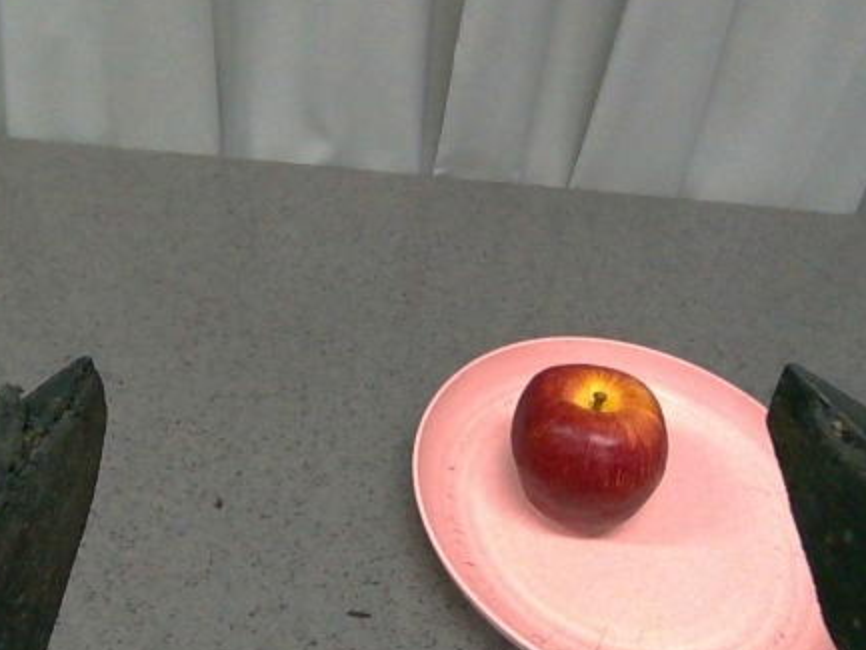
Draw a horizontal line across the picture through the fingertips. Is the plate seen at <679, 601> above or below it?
In the picture, the plate seen at <679, 601> is below the fingertips.
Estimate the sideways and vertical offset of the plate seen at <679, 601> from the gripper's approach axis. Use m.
Move 0.147 m right and 0.278 m down.
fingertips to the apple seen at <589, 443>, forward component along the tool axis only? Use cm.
Roughly 20.2 cm.
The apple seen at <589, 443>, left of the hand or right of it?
Right, judging by the image.
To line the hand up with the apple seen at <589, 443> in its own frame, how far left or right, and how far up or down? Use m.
You'd move 0.101 m right and 0.206 m down.
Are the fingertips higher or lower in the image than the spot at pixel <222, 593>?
The fingertips are higher in the image.
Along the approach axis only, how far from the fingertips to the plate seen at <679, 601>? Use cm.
Looks like 16.8 cm.
